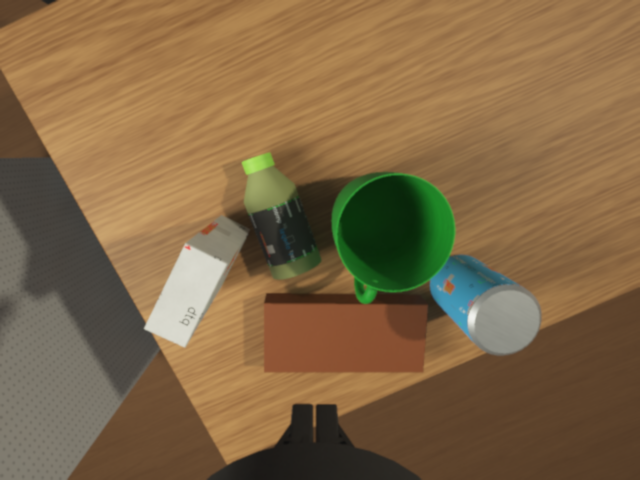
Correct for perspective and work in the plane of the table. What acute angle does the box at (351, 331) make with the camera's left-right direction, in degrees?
around 1°
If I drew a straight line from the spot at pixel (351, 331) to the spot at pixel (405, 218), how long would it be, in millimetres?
around 136 millimeters
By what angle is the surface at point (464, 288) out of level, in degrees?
around 90°
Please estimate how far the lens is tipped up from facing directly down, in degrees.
around 12°
